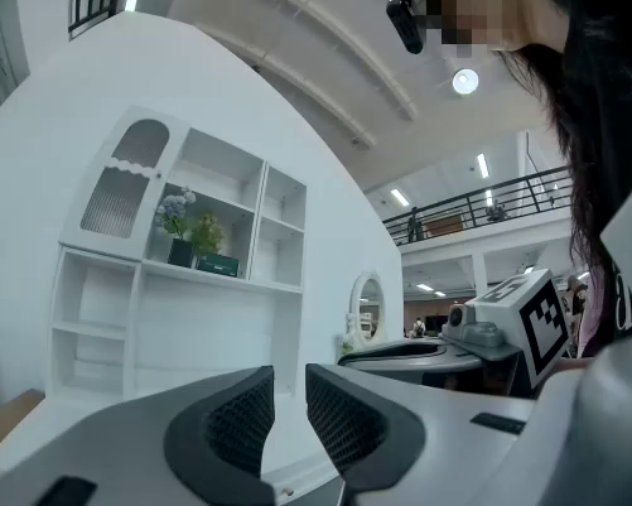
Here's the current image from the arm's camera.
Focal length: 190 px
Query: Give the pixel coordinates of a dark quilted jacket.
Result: I can't see the dark quilted jacket here.
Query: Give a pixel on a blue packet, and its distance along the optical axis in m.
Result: I can't find the blue packet in this picture.
Query: What distance is the surface at x=377, y=316 from the camera at?
Result: around 1.9 metres
Query: Which is nearer to us in this shot, the shelf at x=194, y=328 or the surface at x=289, y=135?
Result: the shelf at x=194, y=328
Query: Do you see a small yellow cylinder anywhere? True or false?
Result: false
